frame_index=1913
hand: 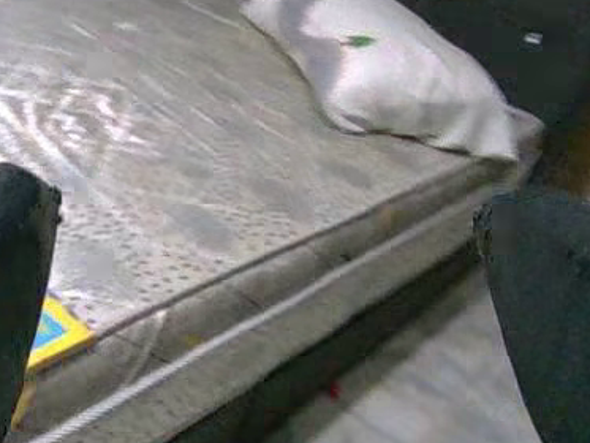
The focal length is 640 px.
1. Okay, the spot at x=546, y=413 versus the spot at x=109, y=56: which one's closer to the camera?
the spot at x=546, y=413
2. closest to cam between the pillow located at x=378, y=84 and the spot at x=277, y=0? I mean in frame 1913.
the pillow located at x=378, y=84
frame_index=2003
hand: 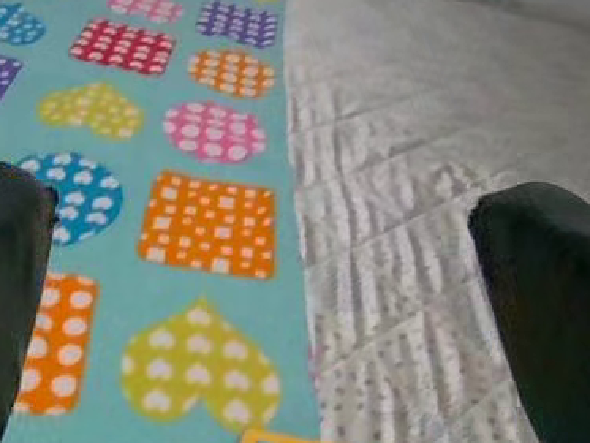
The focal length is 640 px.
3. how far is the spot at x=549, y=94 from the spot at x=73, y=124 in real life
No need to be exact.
around 786 millimetres
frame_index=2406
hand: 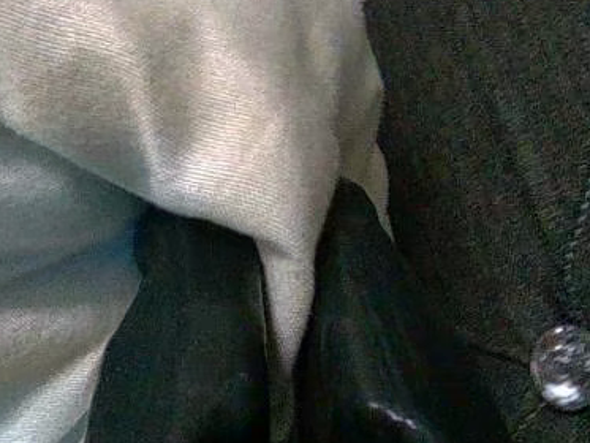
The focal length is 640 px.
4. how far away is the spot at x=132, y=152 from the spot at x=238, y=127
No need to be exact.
around 11 millimetres
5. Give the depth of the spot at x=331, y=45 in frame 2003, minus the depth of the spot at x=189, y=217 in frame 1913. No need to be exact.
275 millimetres
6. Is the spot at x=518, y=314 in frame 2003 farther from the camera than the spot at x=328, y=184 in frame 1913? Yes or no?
no
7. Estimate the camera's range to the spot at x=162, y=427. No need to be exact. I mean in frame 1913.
around 688 millimetres
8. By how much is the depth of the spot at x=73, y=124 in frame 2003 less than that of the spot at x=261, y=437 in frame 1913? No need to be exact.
320 millimetres
